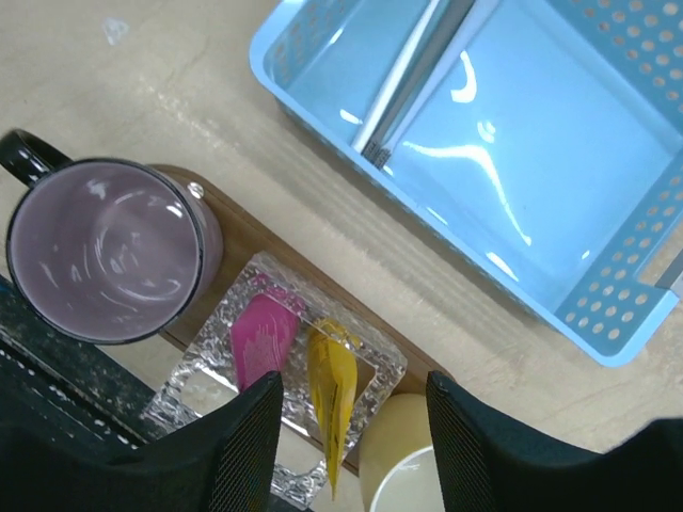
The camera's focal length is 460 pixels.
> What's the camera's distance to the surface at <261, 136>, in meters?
0.335 m
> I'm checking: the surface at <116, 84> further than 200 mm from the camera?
yes
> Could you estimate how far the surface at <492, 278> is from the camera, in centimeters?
27.8 cm
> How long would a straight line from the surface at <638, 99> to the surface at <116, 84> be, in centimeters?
39.0 cm
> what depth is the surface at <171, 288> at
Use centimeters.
29.6 cm
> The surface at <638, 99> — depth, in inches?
13.9 in
